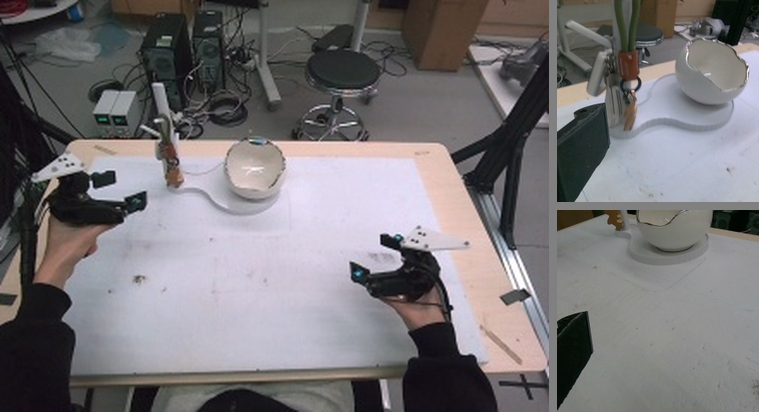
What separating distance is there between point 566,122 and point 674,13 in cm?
225.6

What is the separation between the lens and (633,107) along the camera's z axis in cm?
25.6

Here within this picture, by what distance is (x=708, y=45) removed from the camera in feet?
1.108

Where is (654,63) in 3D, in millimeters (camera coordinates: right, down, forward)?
(-32, -371, 1825)

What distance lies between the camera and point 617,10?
0.179 meters

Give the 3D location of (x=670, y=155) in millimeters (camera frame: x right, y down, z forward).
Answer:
(18, 79, 266)

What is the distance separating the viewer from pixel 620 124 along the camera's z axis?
0.903ft

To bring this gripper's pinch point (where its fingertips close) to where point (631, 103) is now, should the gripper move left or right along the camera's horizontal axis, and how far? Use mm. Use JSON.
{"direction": "left", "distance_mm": 56}

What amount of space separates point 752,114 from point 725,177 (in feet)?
0.545

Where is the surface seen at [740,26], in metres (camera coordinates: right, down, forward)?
(0.625, -0.568, 1.327)

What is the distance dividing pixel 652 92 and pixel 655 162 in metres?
0.147

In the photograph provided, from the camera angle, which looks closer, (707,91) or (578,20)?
(707,91)

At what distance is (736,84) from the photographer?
33.0cm

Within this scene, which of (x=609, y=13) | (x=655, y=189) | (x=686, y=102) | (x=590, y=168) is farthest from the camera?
(x=609, y=13)

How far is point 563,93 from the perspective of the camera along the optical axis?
38.3cm

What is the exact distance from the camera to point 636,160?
10.11 inches

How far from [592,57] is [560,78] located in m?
0.429

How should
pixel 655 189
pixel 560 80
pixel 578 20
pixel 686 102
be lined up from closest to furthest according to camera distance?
pixel 655 189, pixel 686 102, pixel 560 80, pixel 578 20

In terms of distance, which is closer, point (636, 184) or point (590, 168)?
point (590, 168)

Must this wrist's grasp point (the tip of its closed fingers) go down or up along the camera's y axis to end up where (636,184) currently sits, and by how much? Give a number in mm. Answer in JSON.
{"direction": "down", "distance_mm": 96}

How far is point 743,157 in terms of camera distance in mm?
269

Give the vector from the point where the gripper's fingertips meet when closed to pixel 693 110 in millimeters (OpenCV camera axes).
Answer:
(43, 10, 214)

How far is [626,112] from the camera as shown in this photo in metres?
0.254

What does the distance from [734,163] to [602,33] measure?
87.81 inches

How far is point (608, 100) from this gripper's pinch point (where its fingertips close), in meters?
0.164

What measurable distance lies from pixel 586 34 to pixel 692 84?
17.3 centimetres

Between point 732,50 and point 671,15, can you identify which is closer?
point 732,50
